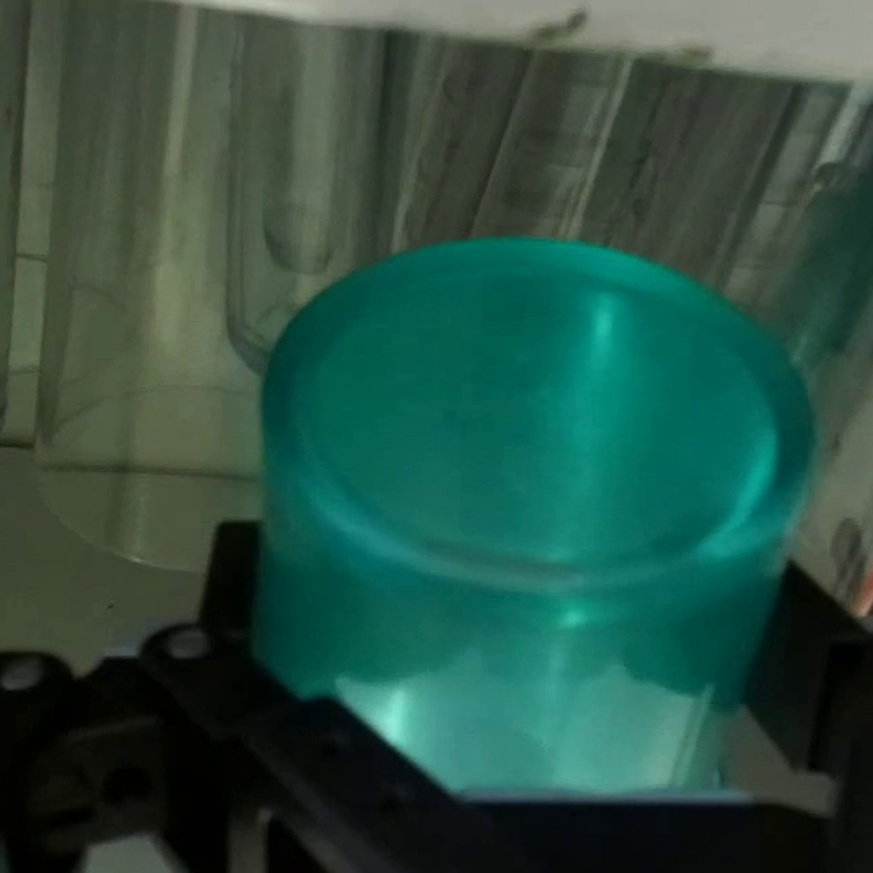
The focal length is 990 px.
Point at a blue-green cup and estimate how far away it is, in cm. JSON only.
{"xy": [537, 415], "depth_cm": 14.1}
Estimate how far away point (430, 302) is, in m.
0.150
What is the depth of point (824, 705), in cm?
12.5
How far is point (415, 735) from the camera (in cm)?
13.6
